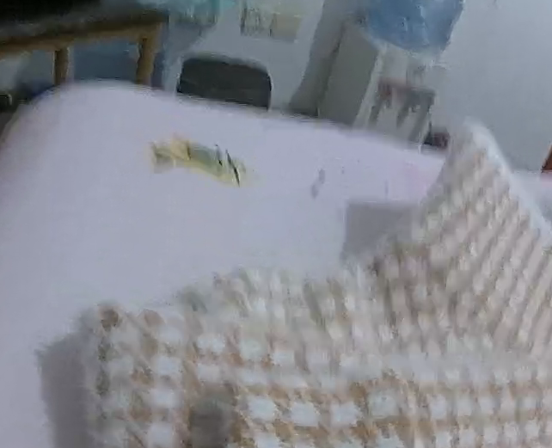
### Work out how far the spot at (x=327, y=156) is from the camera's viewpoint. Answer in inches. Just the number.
15.8

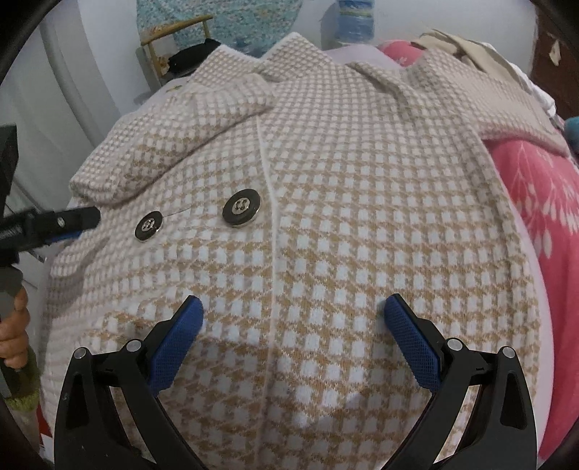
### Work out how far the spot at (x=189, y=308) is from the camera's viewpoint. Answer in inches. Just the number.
3.6

